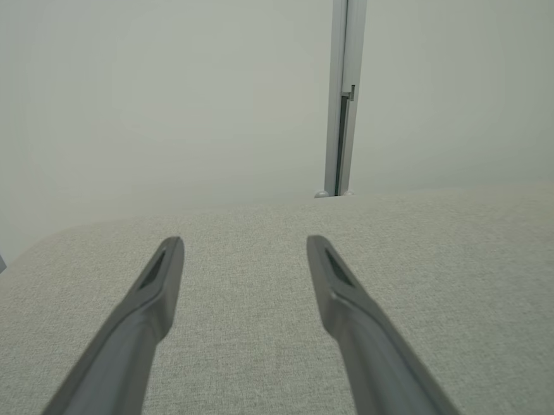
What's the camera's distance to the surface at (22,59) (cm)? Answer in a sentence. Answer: The surface at (22,59) sits about 64.5 cm away.
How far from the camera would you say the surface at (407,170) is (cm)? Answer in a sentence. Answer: Its depth is about 84.4 cm.
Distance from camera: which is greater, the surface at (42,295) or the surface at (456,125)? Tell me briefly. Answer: Looks like the surface at (456,125).
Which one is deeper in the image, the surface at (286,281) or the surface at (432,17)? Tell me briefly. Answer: Probably the surface at (432,17).
